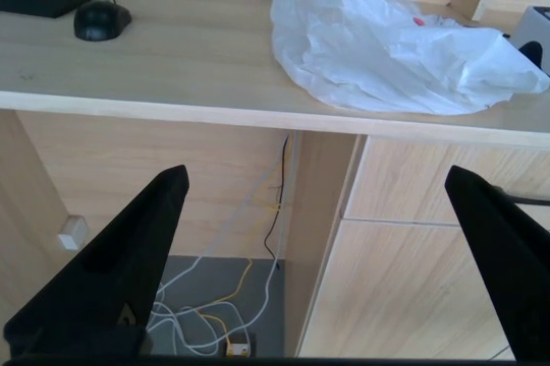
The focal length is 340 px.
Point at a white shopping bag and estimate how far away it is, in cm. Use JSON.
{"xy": [397, 56], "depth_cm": 26.2}
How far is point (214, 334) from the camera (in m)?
1.054
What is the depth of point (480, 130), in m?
0.319
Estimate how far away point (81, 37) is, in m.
0.389
